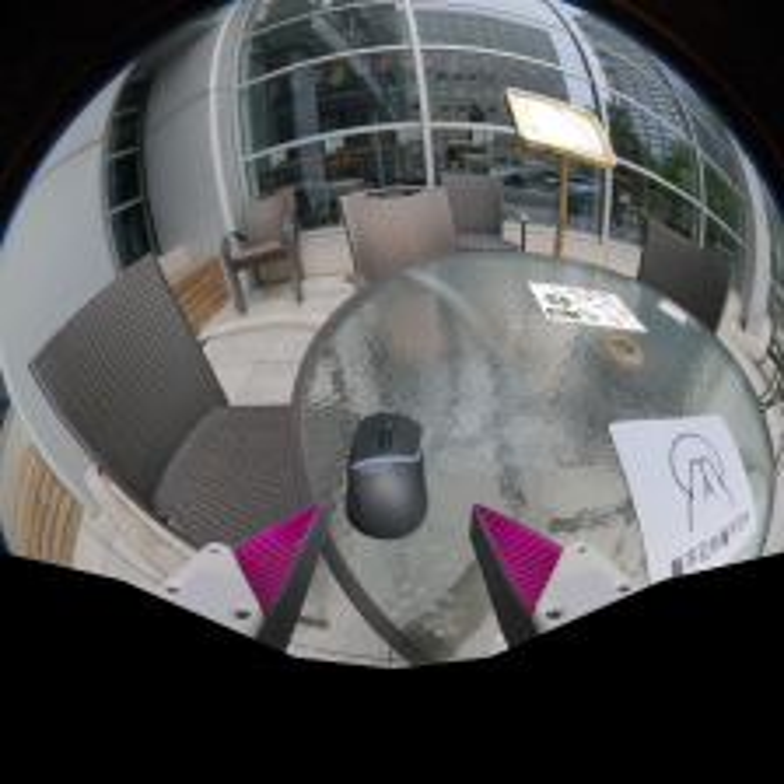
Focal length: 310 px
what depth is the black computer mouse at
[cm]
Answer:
Around 21.0 cm
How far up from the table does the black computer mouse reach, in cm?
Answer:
Around 4.1 cm
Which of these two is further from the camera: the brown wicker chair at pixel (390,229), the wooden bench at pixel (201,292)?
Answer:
The wooden bench
